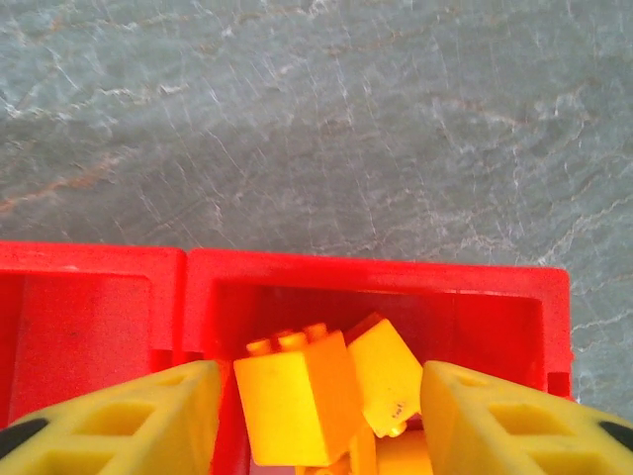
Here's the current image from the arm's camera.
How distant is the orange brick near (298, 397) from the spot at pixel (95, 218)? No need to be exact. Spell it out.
one hundred forty-seven millimetres

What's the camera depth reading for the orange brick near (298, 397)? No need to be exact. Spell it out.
one hundred twenty-nine millimetres

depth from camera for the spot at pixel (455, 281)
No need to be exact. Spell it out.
one hundred nineteen millimetres

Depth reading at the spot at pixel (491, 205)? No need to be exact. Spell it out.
one hundred ninety-nine millimetres

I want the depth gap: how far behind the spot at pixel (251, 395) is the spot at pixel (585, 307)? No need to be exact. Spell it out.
sixty-one millimetres

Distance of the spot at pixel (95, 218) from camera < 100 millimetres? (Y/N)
N

